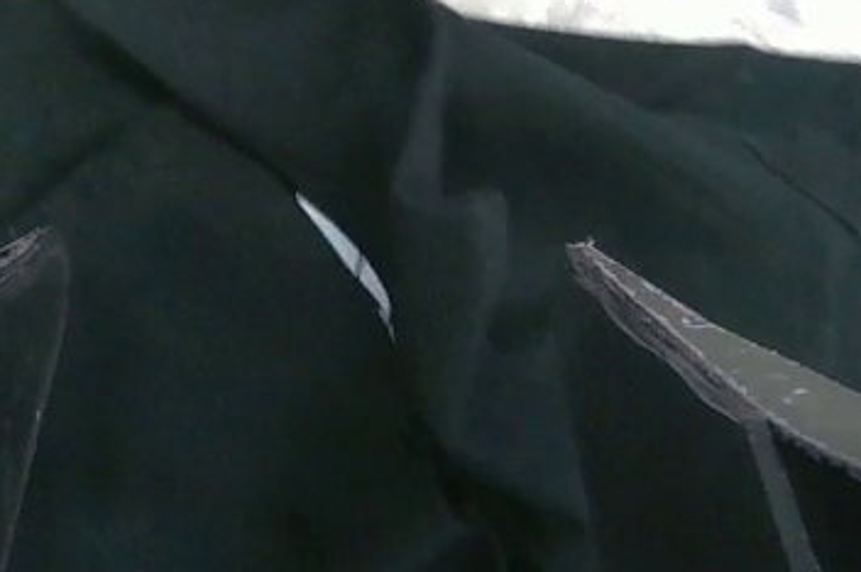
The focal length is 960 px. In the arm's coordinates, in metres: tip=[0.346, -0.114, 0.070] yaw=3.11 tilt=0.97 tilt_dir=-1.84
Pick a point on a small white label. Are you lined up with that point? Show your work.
Small white label: pixel (351, 265)
Going straight down, the gripper lands at: (237, 245)
Error right in the picture ≈ 0.024 m
Error up in the picture ≈ -0.004 m
Picture right, in the arm's axes = (cos(yaw), sin(yaw)) = (cos(3.11), sin(3.11)) = (-1.000, 0.032)
Picture up, in the arm's axes = (-sin(yaw), cos(yaw)) = (-0.032, -1.000)
Move = error right × picture right + error up × picture up = 0.024 × (-1.000, 0.032) + (-0.004) × (-0.032, -1.000) = (-0.024, 0.005) m
Target = tip + move = (0.346, -0.114) + (-0.024, 0.005) = (0.322, -0.109) m
Distance to move = √((-0.024)² + 0.005²) = 0.025 m
Lined up (within 0.02 m)? 0.025 ≥ 0.02, so no
